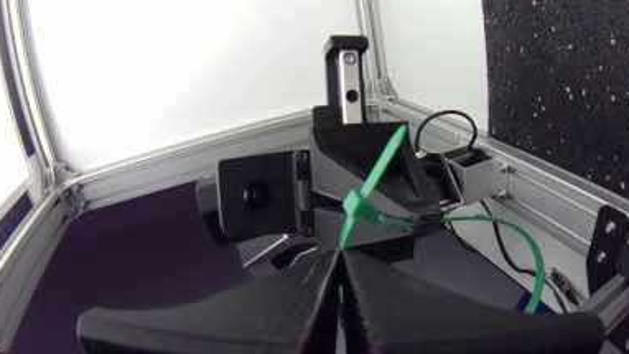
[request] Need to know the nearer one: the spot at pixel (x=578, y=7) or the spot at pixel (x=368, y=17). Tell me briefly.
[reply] the spot at pixel (x=578, y=7)
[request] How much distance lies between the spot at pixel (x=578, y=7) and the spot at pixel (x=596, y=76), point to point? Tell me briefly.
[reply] The distance is about 74 mm.
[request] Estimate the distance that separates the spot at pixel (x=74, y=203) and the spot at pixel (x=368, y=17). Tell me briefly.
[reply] approx 748 mm
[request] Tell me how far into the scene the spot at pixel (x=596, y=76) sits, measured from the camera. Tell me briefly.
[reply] That's 288 mm.
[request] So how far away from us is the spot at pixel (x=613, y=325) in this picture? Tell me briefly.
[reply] Maybe 219 mm.
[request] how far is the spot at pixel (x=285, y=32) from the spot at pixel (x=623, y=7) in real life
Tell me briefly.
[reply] It's about 634 mm.
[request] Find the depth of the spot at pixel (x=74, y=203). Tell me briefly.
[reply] Looks like 686 mm.
